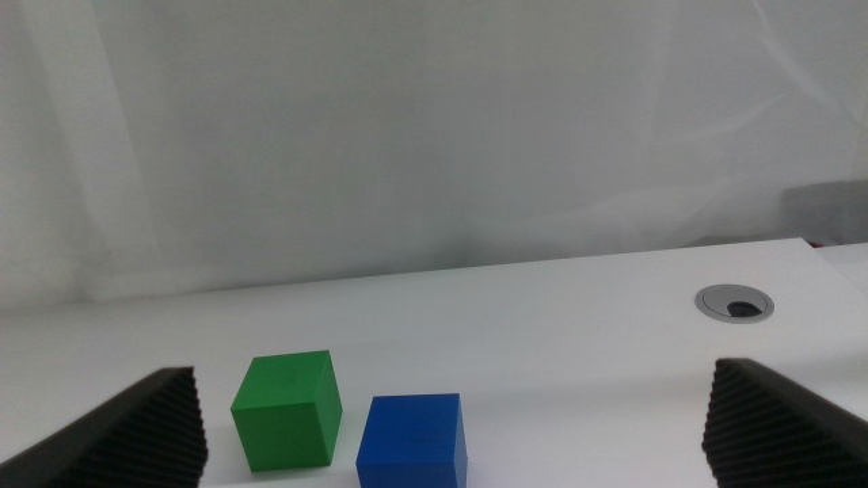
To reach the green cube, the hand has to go left.
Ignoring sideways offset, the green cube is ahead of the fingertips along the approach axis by 20.1 centimetres.
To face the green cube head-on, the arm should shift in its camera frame down.
